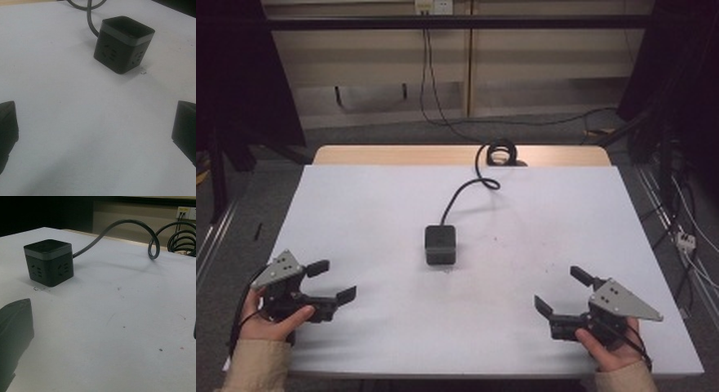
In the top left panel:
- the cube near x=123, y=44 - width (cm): 7
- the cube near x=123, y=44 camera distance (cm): 23
